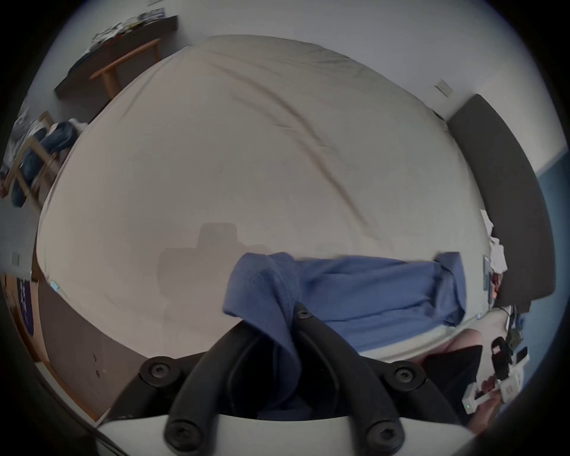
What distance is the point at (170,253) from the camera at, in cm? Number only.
20.6

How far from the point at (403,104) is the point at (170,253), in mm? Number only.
1123

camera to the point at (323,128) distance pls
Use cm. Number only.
33.9

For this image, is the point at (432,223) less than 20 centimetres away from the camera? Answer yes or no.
No

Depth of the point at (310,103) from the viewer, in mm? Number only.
367

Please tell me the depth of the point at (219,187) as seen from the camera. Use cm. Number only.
24.9

